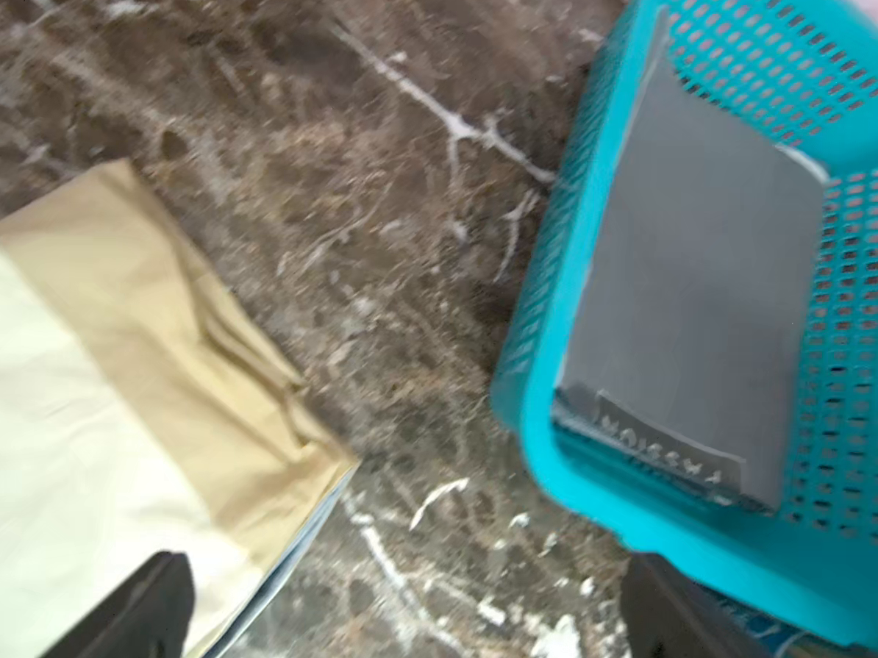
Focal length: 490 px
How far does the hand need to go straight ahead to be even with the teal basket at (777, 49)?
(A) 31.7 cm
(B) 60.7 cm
A
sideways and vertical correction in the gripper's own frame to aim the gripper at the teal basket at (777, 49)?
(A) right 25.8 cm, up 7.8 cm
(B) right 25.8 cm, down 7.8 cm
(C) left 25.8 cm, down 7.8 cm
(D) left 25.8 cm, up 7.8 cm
A
